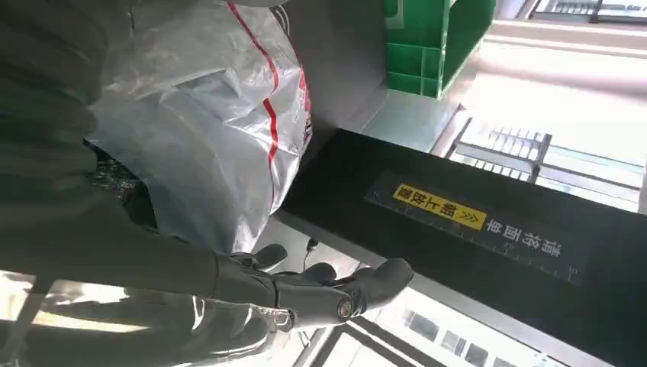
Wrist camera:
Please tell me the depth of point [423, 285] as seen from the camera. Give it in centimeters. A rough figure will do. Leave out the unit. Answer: 28
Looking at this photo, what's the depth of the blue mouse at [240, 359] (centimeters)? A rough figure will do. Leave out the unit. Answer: Not in view
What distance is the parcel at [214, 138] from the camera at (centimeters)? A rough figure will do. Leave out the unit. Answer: 19
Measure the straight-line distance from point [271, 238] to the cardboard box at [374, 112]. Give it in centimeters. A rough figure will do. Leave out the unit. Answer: Cardboard box not found
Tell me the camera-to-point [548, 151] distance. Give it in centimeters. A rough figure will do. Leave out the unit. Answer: 250
